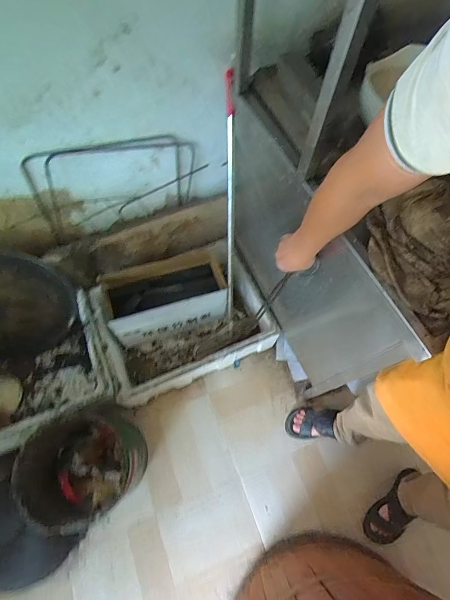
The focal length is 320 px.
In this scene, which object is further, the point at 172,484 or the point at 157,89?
the point at 172,484

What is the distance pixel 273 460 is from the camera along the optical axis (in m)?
1.153

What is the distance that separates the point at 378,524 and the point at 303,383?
0.494m

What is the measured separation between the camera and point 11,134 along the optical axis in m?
0.762

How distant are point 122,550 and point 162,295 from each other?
87.0cm

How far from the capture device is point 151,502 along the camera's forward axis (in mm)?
1108

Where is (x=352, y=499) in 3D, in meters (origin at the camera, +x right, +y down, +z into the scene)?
(0.448, 0.700, 1.112)

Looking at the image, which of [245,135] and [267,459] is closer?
[245,135]

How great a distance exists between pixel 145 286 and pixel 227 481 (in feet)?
2.501

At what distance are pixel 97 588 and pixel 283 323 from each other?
41.16 inches

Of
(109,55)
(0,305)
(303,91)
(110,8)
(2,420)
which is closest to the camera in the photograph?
(110,8)

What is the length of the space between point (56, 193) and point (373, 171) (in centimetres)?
89.1

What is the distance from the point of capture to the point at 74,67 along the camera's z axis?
637 millimetres

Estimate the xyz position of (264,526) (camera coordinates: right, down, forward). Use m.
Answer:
(0.133, 0.764, 1.071)

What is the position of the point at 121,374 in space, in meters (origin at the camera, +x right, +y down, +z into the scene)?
(-0.355, 0.254, 1.084)

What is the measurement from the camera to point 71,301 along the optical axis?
1.179m

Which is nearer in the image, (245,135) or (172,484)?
(245,135)

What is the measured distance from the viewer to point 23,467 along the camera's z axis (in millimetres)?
938

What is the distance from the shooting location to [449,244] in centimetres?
51.7

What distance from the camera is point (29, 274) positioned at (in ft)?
3.382

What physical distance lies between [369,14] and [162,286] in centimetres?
98.2

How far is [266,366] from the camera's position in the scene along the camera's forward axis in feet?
4.217

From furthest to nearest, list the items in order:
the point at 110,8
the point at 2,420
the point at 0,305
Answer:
1. the point at 2,420
2. the point at 0,305
3. the point at 110,8
